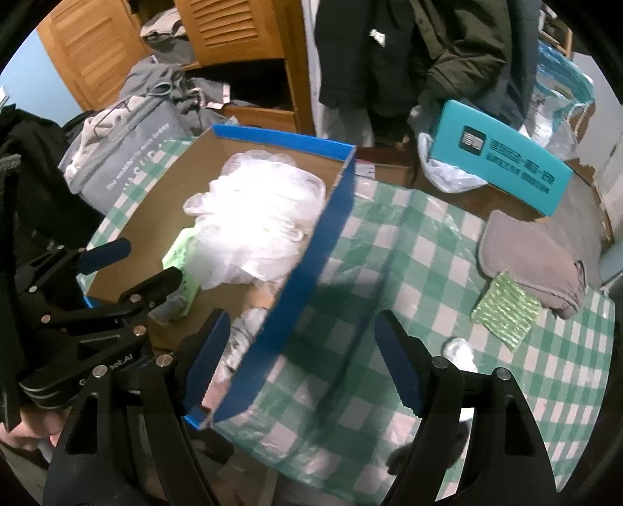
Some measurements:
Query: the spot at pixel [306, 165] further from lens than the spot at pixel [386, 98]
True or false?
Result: false
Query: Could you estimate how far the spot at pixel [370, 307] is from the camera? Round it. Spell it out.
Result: ten inches
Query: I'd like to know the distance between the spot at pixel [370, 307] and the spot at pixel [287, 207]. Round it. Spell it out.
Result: six inches
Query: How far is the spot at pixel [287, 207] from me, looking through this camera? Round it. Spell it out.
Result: eight inches
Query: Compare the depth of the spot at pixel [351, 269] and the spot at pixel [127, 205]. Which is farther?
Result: the spot at pixel [127, 205]
